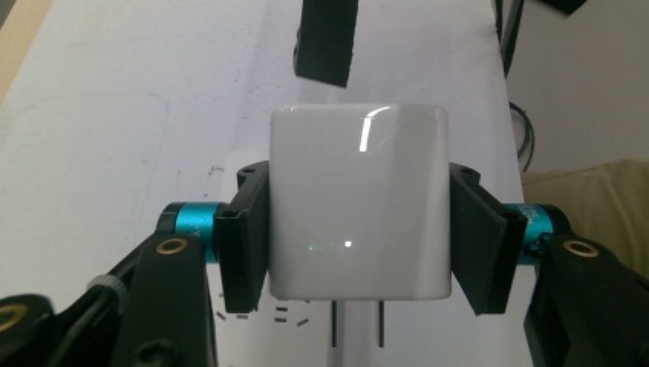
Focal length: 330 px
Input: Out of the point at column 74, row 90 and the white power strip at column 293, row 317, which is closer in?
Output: the white power strip at column 293, row 317
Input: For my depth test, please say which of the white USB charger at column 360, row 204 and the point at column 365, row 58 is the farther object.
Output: the point at column 365, row 58
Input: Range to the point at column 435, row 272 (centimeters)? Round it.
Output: 8 centimeters
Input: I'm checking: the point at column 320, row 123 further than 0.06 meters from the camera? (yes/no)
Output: yes
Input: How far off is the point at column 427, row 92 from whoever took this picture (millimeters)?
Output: 280 millimeters
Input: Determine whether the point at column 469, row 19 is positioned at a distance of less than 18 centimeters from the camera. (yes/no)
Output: no
